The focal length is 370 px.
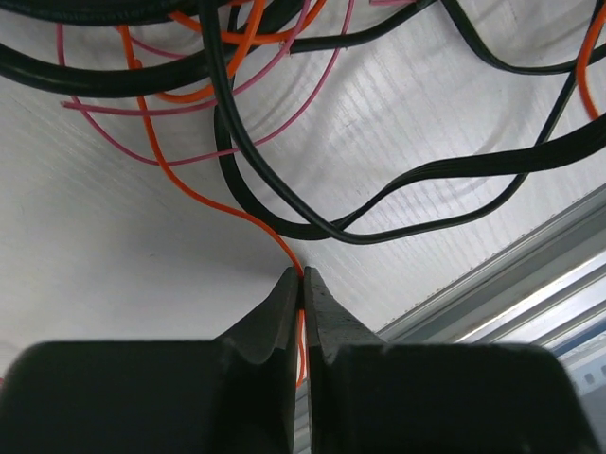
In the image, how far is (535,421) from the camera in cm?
3.0

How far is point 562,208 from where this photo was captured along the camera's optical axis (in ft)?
0.523

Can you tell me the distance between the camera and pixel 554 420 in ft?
0.097

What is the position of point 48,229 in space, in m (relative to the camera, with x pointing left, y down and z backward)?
(0.085, -0.001, -0.121)

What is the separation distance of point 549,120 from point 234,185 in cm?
10.8

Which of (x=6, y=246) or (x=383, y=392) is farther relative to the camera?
(x=6, y=246)

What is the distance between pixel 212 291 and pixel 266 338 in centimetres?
7.5

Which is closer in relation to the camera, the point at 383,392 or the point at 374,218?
the point at 383,392

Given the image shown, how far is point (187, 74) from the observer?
7.8cm

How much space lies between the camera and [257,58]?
0.339 feet

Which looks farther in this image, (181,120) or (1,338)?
(1,338)

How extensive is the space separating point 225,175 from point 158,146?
22 millimetres

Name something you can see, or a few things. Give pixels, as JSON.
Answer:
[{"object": "thin orange cable", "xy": [276, 237]}]

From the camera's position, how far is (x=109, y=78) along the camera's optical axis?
75 mm

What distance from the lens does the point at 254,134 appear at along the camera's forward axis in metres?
0.116

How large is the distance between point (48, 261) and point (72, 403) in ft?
0.393

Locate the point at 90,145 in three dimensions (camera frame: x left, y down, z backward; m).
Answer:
(0.064, -0.026, -0.109)

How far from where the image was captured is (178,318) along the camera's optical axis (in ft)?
0.503
